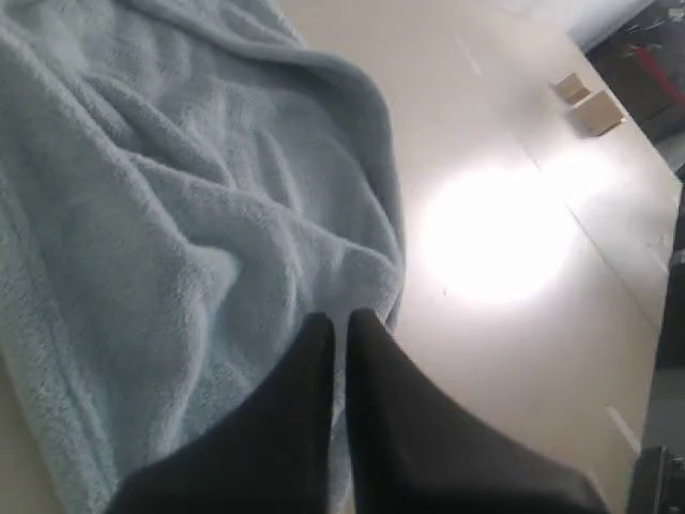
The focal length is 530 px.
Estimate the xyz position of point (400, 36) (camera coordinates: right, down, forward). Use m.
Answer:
(0.069, -0.225, 0.608)

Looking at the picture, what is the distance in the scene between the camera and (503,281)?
1.506ft

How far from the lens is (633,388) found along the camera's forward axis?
1.664ft

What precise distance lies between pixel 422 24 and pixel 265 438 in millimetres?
683

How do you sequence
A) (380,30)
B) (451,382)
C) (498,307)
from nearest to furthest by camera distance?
(451,382), (498,307), (380,30)

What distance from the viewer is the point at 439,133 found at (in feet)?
1.770

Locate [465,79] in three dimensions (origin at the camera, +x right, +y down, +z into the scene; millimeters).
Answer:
(158, -194, 670)

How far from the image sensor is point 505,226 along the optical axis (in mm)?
520

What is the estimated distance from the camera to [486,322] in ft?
1.341

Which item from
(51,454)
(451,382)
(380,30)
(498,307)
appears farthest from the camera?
(380,30)

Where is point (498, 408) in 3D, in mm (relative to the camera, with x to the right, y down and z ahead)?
(108, 120, 363)

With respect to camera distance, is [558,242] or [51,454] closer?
[51,454]

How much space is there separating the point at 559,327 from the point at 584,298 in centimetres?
8.9

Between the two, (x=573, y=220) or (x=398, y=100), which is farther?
(x=573, y=220)

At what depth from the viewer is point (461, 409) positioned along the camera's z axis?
7.4 cm

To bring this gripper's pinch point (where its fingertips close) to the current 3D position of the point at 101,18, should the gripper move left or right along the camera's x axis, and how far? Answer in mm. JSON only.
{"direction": "left", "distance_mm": 138}

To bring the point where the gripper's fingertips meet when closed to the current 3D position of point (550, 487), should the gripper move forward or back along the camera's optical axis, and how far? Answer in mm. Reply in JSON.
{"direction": "back", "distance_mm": 67}

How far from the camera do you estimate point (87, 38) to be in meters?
0.290

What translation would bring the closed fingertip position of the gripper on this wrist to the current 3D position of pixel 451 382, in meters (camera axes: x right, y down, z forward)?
(0.071, 0.067, 0.228)

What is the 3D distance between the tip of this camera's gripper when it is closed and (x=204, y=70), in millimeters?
289

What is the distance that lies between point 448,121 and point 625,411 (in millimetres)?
325

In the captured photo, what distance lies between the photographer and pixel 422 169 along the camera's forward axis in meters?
0.475

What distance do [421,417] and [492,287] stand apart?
1.277 ft

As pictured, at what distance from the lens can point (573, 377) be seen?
44.6 centimetres

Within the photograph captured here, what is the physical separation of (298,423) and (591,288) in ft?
1.876

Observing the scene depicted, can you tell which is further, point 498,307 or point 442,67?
point 442,67

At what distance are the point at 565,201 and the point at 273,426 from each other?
2.176ft
